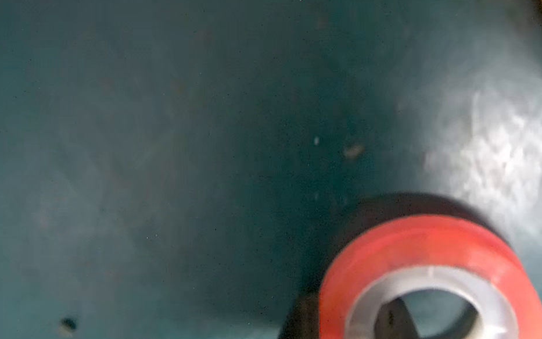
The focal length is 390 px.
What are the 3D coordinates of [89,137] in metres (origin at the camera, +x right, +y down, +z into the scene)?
(-0.035, -0.007, 0.088)

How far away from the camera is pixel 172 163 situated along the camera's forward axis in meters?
0.09

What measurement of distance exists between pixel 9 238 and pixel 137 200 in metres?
0.03

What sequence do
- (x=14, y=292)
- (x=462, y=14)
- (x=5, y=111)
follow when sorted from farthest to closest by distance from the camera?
(x=14, y=292), (x=5, y=111), (x=462, y=14)

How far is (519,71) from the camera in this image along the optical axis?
6.5cm

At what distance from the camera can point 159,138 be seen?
0.09m

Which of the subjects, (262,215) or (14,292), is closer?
(262,215)

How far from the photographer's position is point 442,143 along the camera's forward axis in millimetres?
74

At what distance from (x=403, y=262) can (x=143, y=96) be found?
61 millimetres

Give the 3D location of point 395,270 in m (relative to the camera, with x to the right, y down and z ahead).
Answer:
(0.026, 0.019, 0.082)

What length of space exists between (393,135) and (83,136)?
0.206ft

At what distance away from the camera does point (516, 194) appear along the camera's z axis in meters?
0.08

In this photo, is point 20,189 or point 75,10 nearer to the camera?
point 75,10

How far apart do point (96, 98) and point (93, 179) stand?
1.7 centimetres

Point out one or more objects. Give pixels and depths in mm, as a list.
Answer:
- red tape roll (510, 275): 78 mm

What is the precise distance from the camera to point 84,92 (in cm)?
8.4

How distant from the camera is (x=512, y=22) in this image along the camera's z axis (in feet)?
0.20

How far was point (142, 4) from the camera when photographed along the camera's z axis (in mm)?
73
